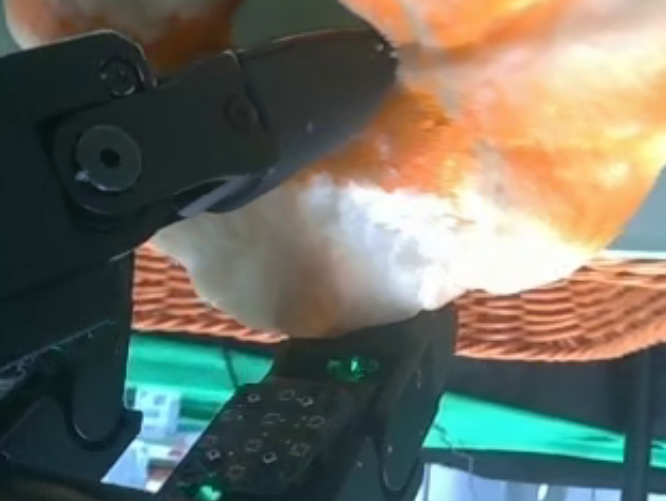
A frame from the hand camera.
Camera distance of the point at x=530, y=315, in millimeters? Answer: 379
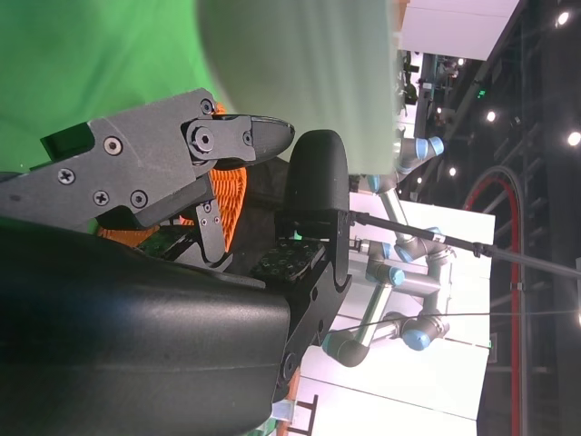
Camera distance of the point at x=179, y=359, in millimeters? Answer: 72
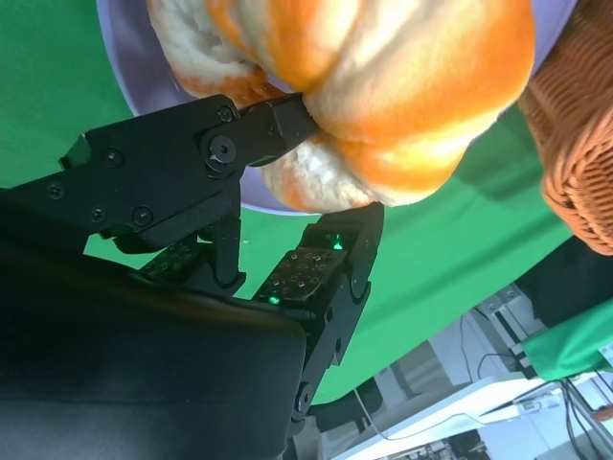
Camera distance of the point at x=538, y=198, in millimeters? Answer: 321
